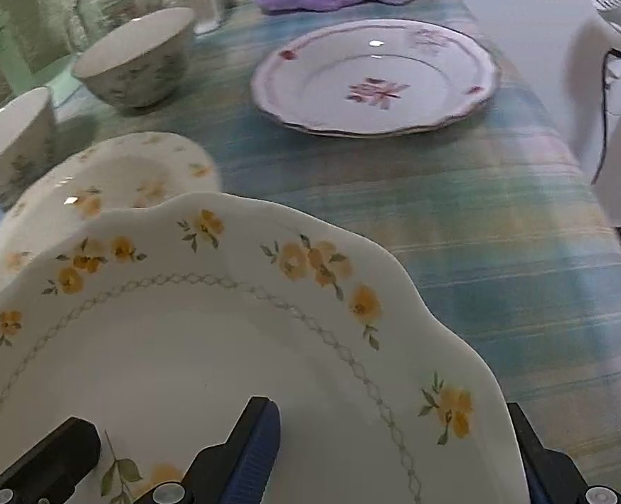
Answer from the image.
**Could you estimate how far the pink-flowered plate seen at (378, 78) is from the camera?
1: 23 in
2: 7 in
3: 13 in
4: 42 in**
3: 13 in

**Which is closer: the larger yellow-flowered plate seen at (129, 174), the checked tablecloth seen at (457, 238)?
1: the checked tablecloth
2: the larger yellow-flowered plate**
1: the checked tablecloth

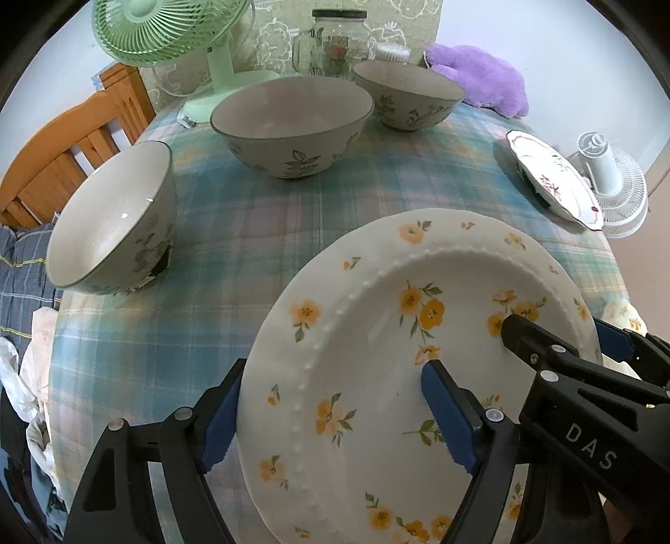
**Could you estimate how far the big leaf-print bowl seen at (292, 125) is from the camera?
1: 12 in
2: 8 in**
2: 8 in

**Which is closer: the surface at (486, 227), the surface at (317, 411)?
1: the surface at (317, 411)
2: the surface at (486, 227)**
1: the surface at (317, 411)

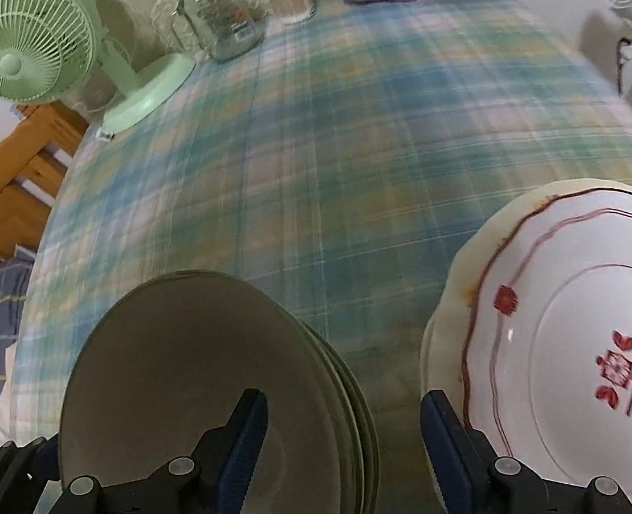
**Could you estimate how far the surface at (268, 306) is from the camera?
1: 3 in
2: 4 in
3: 7 in**
2: 4 in

**Which is closer: the surface at (151, 33), the surface at (420, 109)?
1: the surface at (151, 33)
2: the surface at (420, 109)**
2: the surface at (420, 109)

